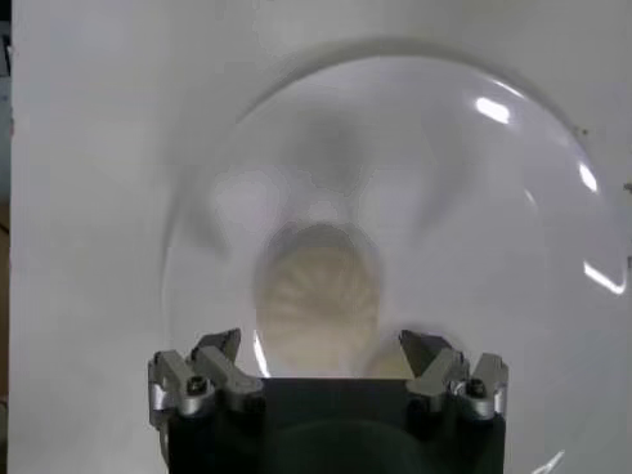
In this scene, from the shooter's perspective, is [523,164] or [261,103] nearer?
[261,103]

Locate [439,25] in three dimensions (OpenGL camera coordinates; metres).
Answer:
(0.087, 0.149, -0.299)

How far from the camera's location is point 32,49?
0.27 meters

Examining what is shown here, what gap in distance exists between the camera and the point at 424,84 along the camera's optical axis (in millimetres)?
274

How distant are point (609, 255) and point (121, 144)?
35.8cm

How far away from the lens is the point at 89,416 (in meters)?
0.28

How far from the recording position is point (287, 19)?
28.7 centimetres

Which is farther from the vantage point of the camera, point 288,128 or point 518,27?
point 518,27

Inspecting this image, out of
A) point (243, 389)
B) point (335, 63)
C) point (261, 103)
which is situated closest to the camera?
point (243, 389)

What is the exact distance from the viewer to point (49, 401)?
0.917 ft

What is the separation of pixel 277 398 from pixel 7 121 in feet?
2.76

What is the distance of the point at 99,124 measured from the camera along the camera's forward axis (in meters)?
0.28

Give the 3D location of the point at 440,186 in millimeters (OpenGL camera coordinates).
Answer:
(88, 36, -300)

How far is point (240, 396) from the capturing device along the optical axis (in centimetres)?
14.5

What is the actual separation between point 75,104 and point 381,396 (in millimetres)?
262

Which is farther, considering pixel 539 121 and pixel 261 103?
pixel 539 121

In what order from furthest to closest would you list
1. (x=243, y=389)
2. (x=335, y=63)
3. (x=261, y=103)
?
(x=335, y=63)
(x=261, y=103)
(x=243, y=389)

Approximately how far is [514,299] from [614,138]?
14.4 centimetres

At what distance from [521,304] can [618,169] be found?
127 mm

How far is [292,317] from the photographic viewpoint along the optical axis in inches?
11.41

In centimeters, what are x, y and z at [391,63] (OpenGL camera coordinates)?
(4.8, 10.9, -26.8)

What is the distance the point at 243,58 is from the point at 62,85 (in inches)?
4.77

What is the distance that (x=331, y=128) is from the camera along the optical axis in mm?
279
